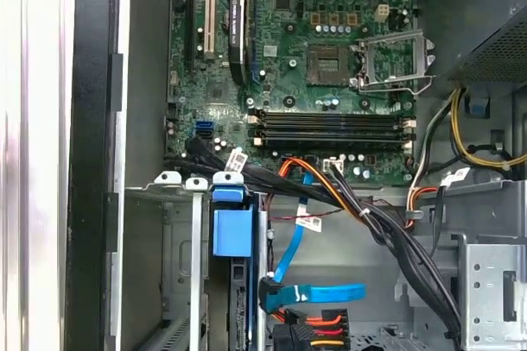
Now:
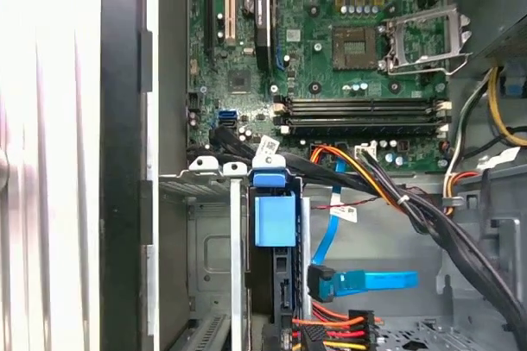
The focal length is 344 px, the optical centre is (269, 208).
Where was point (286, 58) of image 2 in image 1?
[262, 72]
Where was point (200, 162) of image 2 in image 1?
[164, 176]
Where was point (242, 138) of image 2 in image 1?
[217, 148]
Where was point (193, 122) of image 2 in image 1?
[170, 131]
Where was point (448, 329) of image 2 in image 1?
[408, 335]
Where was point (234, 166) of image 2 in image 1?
[196, 181]
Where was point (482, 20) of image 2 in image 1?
[445, 45]
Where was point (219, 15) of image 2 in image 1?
[199, 29]
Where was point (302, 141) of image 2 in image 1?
[275, 153]
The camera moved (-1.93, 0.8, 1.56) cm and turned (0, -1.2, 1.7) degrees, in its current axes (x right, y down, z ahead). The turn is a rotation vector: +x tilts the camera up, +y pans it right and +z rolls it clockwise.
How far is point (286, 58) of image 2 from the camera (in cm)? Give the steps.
Match in image 1: (262, 72)
Lens distortion: small
With the camera's turn undone = (262, 72) rotated by (0, 1.2, -1.7) degrees = (265, 72)
Shift in x = 265 - 286 = -21 px
Pixels from centre = 265 - 269 = -4 px
Depth = (focal length × move right - pixels from centre × move ahead) / shift = (344 × (-1.93) - (-4) × 1.56) / (-21) = (-663.92 - (-6.24)) / (-21) = -657.68 / (-21) = 31.3 cm
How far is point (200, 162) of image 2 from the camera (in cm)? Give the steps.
Match in image 1: (164, 176)
Lens distortion: small
With the camera's turn undone = (164, 176) rotated by (0, 1.2, -1.7) degrees = (171, 179)
Shift in x = 171 - 200 = -29 px
Pixels from centre = 171 - 269 = -98 px
Depth = (focal length × move right - pixels from centre × move ahead) / shift = (344 × (-1.93) - (-98) × 1.56) / (-29) = (-663.92 - (-152.88)) / (-29) = -511.04 / (-29) = 17.6 cm
